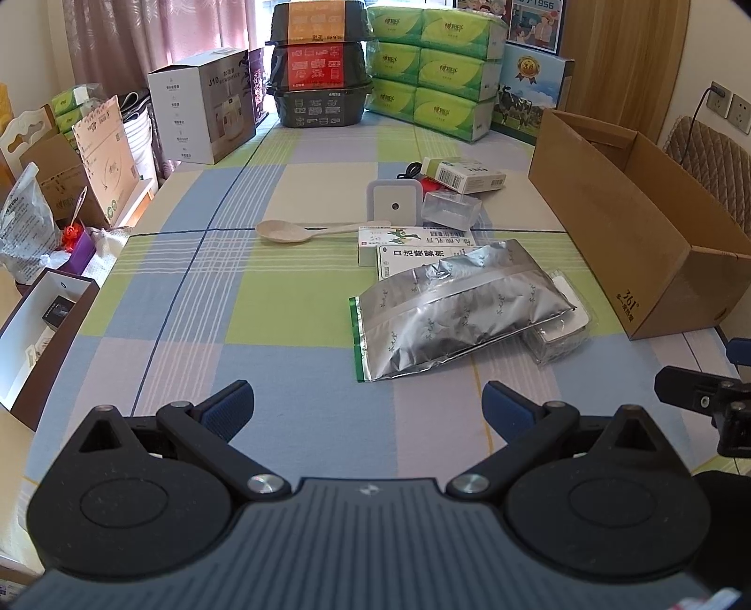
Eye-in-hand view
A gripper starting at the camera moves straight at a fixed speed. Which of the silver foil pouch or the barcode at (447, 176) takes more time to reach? the barcode
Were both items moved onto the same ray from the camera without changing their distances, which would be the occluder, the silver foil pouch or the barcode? the silver foil pouch
